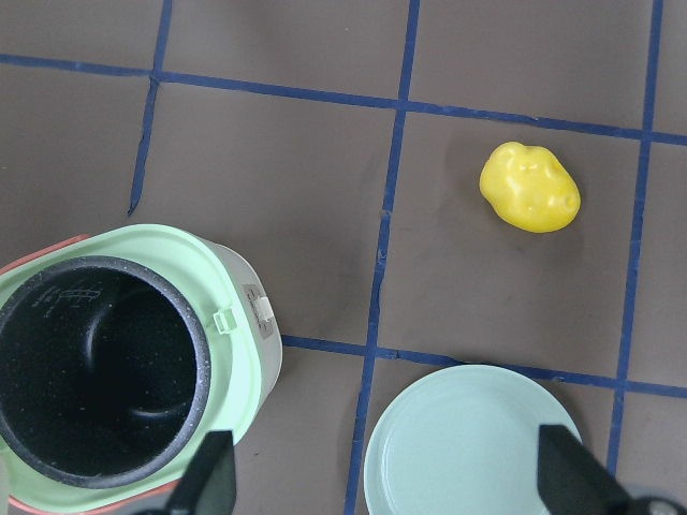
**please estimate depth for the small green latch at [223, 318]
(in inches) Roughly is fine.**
Estimated at 12 inches.

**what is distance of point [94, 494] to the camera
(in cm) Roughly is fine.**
Estimated at 32 centimetres.

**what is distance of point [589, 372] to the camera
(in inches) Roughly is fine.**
Point [589, 372] sits about 19 inches away.

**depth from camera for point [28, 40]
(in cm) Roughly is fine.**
49 centimetres from the camera.

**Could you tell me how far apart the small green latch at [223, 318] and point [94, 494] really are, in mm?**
It comes to 144 millimetres.

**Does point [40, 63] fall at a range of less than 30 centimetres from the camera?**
Nope

